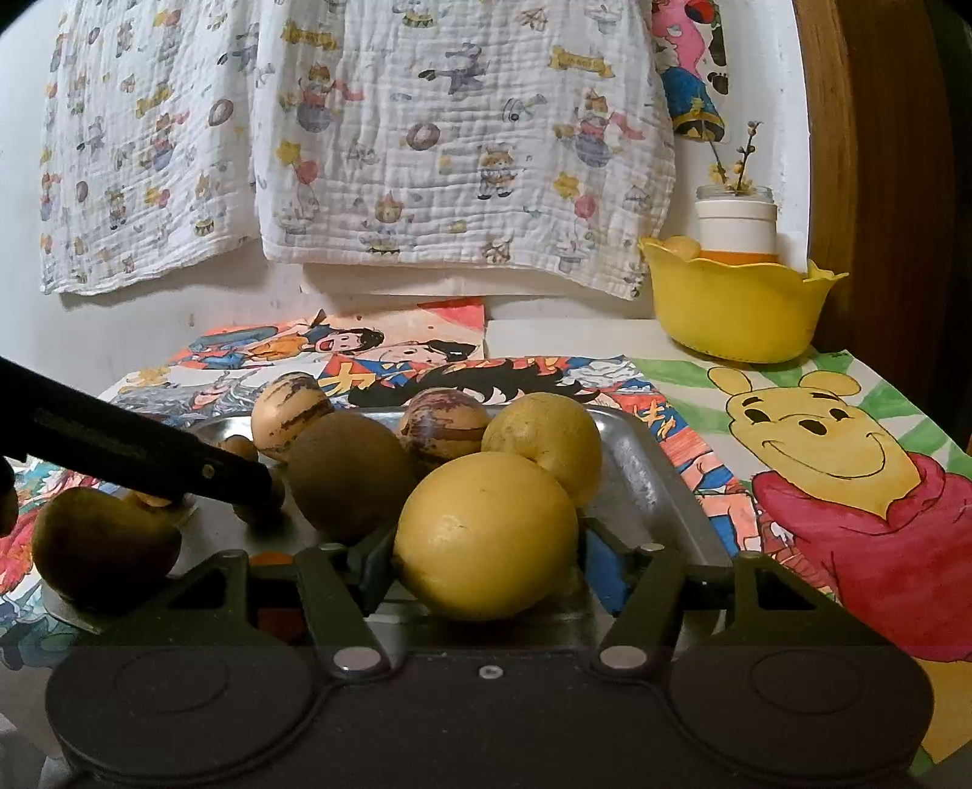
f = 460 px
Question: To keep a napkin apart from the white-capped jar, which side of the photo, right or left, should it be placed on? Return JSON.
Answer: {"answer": "left"}

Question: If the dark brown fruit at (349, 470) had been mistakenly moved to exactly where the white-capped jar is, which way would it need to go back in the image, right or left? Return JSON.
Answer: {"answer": "left"}

